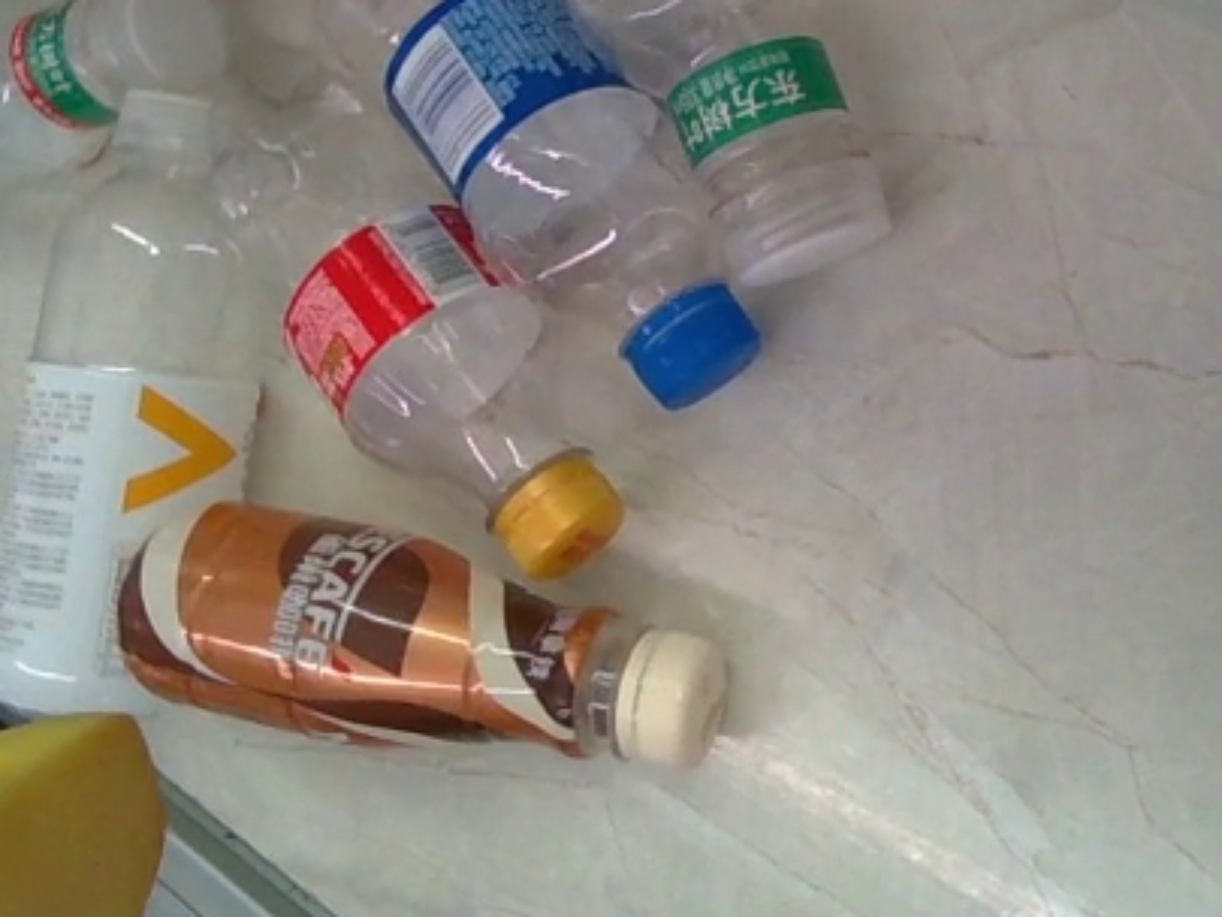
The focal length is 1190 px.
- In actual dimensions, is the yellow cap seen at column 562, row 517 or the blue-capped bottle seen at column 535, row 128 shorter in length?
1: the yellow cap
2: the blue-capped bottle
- 1: the yellow cap
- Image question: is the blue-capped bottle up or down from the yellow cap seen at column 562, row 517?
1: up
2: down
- 1: up
